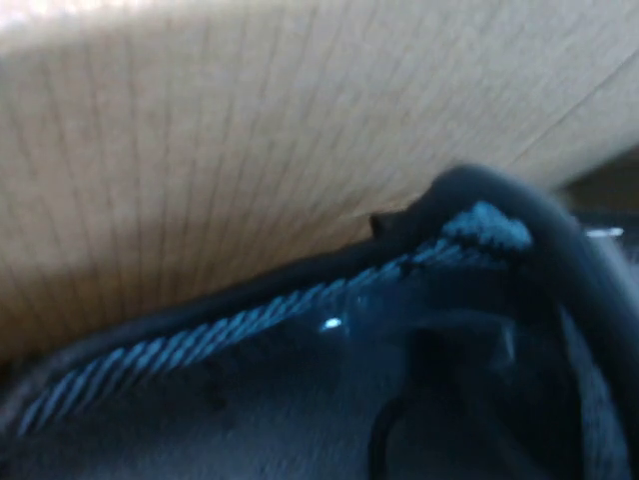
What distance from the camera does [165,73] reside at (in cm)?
7.1

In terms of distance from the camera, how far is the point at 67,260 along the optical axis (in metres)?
0.11

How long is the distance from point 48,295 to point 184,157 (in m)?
0.05

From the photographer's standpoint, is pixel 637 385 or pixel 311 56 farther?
pixel 637 385

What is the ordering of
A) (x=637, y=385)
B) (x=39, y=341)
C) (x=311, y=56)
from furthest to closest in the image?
(x=39, y=341) > (x=637, y=385) > (x=311, y=56)

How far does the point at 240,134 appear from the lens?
9.2cm

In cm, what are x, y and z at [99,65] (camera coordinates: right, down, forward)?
(-2.3, -2.0, 6.6)

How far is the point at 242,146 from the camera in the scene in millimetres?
96

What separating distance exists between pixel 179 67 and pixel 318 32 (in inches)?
0.72

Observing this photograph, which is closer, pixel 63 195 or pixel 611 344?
pixel 63 195

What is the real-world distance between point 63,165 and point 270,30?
3.2 cm

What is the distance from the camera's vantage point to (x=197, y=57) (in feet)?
0.23

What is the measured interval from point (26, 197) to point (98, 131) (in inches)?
0.64

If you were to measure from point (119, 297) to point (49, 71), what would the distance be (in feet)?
0.28

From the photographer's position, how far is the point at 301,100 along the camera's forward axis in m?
0.09

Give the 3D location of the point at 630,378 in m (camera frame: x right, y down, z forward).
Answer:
(0.056, 0.022, 0.109)

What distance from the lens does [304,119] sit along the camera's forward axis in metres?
0.10

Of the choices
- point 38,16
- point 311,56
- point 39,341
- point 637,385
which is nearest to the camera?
point 38,16

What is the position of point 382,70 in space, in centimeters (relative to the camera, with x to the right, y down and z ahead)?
(1.0, -2.8, 9.3)

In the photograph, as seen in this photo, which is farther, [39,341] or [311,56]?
[39,341]

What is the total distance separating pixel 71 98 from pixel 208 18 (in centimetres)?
1.8

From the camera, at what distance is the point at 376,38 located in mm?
84

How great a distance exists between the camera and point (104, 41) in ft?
0.21
